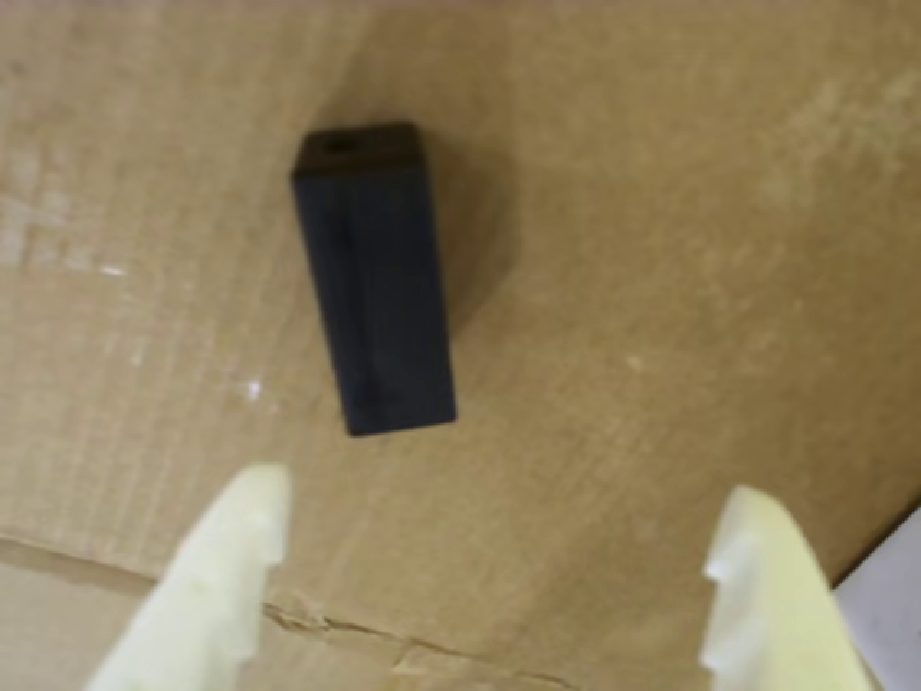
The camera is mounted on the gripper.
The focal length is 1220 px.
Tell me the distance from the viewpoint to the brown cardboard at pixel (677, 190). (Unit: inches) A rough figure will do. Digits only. 6
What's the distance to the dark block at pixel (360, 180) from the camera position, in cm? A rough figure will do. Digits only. 13
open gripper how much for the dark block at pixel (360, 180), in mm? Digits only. 14
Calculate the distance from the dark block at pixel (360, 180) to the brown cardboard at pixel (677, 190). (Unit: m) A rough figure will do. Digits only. 0.05
